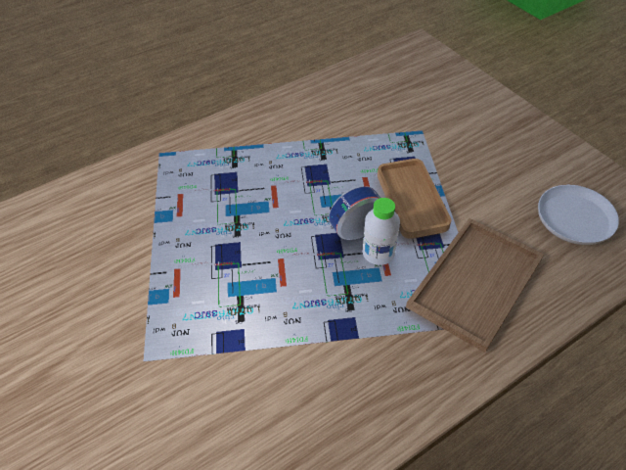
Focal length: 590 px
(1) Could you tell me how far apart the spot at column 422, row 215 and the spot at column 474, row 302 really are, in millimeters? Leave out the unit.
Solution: 172
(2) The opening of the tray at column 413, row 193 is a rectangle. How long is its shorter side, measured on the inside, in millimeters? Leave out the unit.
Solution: 71
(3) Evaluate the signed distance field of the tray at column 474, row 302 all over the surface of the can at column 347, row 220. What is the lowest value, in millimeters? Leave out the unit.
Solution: 104
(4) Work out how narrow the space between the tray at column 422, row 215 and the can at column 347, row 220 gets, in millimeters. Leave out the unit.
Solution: 28
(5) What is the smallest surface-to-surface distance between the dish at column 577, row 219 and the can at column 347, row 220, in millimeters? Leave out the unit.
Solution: 246
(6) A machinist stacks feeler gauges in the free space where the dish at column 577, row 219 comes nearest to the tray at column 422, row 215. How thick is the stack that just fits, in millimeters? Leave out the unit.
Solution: 140
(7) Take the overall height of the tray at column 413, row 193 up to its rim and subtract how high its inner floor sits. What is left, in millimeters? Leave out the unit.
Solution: 11
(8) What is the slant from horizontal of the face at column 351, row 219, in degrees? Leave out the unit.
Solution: 89
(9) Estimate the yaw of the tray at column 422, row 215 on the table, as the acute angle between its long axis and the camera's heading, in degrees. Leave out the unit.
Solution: 12
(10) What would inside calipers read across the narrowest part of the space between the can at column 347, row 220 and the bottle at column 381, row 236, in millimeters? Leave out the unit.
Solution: 9
